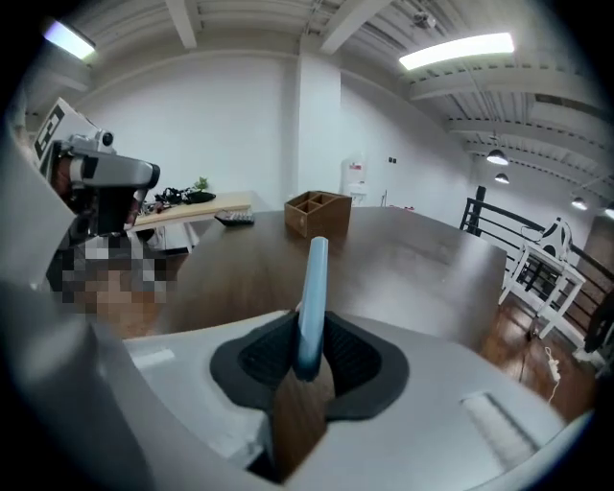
(1) Tell me how far into the scene the dark brown table at (422, 258) sits, measured from the camera.
[a] 199 mm
[b] 320 mm
Solution: [b]
(2) Length of the straight line joining the dark brown table at (422, 258) and pixel (359, 214)?
[a] 806 mm
[b] 423 mm
Solution: [b]
(3) depth check: the wooden compartment box at (317, 211) vs pixel (392, 140), which is farther
[a] pixel (392, 140)
[b] the wooden compartment box at (317, 211)
Solution: [a]
(4) Can you tell how far pixel (405, 142) is from the camera?
[a] 1305 mm
[b] 2140 mm
Solution: [b]
(5) What's the range from the camera to pixel (372, 294)?
[a] 102 mm
[b] 48 mm
[c] 214 mm
[d] 449 mm
Solution: [c]
(6) Is the camera more than 800 mm away from pixel (270, 167)?
[a] No
[b] Yes
Solution: [b]
(7) At what distance from the camera does pixel (359, 214) appear?
[a] 1347 mm
[b] 699 mm
Solution: [b]
(8) Kindly provide the distance between the wooden compartment box at (317, 211) and pixel (214, 122).
[a] 1338 mm
[b] 1942 mm
Solution: [b]
